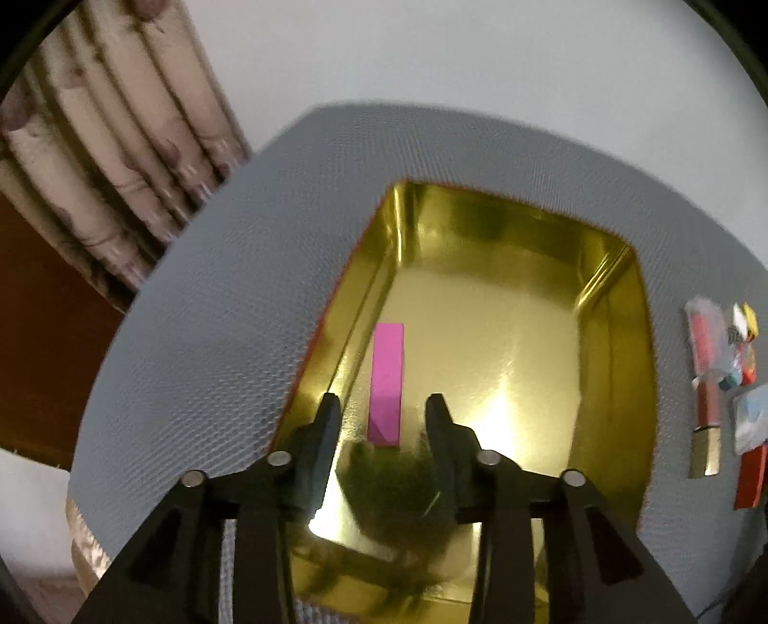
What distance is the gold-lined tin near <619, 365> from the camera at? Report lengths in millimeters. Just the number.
140
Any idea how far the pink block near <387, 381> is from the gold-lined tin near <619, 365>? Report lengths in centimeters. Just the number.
15
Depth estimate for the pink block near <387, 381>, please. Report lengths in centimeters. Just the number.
15
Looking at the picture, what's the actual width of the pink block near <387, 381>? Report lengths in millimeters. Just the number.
17
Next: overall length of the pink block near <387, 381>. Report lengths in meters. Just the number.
0.07
